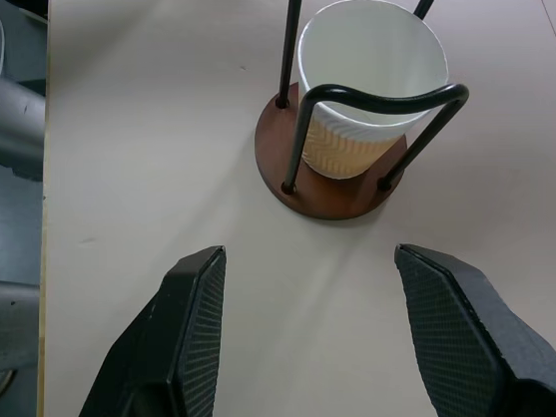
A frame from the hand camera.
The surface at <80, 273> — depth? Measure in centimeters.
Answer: In camera coordinates, the surface at <80, 273> has a depth of 24.3 cm.
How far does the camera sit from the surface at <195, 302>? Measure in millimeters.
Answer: The distance between the lens and the surface at <195, 302> is 71 mm.
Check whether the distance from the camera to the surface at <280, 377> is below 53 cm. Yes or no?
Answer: Yes
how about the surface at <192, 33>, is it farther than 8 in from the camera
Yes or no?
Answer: Yes
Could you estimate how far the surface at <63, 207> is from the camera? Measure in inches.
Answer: Relative to the camera, the surface at <63, 207> sits at a depth of 10.0 in.
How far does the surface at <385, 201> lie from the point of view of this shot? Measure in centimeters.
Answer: The surface at <385, 201> lies at roughly 27.3 cm from the camera.
